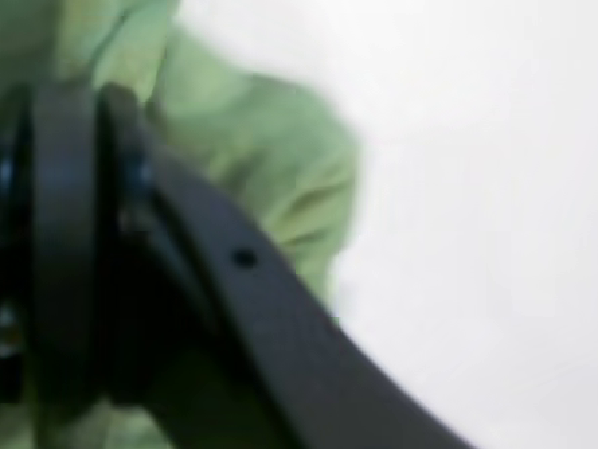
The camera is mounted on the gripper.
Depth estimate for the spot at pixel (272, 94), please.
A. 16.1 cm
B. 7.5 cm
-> A.
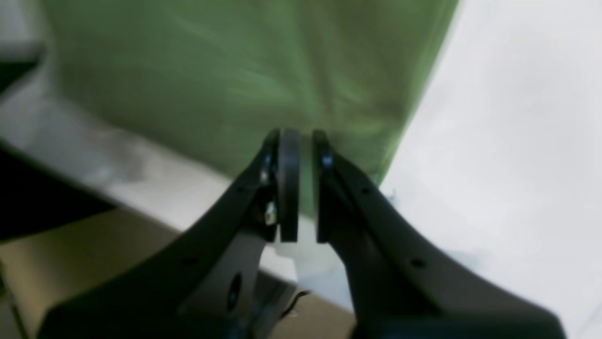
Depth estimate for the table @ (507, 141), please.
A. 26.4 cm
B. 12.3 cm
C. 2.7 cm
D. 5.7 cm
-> B.
